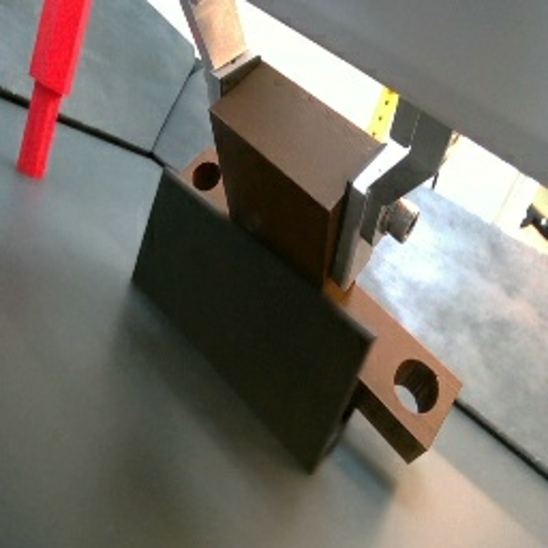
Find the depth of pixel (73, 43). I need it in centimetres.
It's 20.4cm away.
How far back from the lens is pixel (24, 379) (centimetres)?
9.7cm, roughly.
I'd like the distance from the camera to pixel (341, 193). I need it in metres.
Depth: 0.110m.
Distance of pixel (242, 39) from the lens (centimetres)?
Close to 13.9cm.
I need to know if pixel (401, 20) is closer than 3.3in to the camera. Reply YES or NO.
YES
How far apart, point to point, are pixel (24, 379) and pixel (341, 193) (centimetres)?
I'd say 10.5cm.
